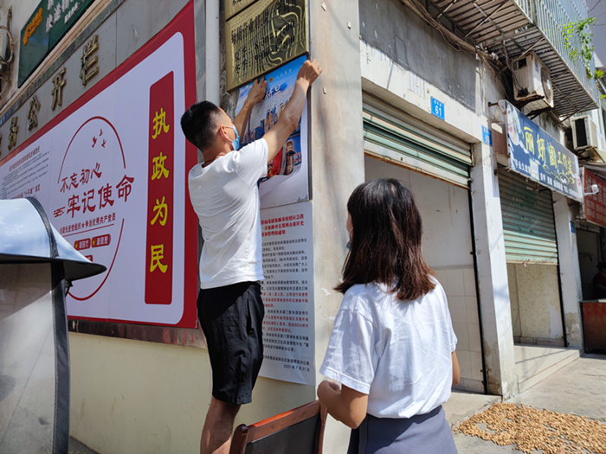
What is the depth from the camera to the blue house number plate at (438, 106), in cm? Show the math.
Opposite edges: (431, 96), (443, 120)
True span across the view ≈ 26.5 cm
Span in pixels = √((443 − 431)² + (120 − 96)²) = 27 px
Focal length ≈ 420 px
Distance from the camera = focal length × true span / span in pixels = 420 × 26.5 / 27 = 412.2 cm
